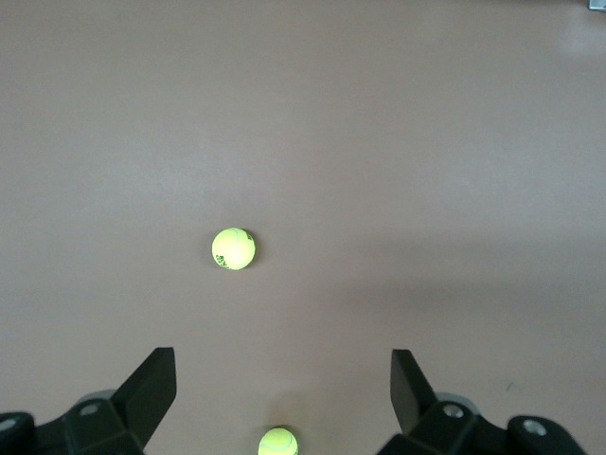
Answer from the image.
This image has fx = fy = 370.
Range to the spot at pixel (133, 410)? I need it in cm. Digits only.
11.7
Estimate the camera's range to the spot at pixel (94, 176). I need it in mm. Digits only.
616
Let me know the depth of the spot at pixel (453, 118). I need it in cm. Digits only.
61.4
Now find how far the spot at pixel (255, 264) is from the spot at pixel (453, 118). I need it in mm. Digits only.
417
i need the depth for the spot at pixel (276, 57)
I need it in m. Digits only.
0.604
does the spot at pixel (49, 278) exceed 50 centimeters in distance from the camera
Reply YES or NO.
YES
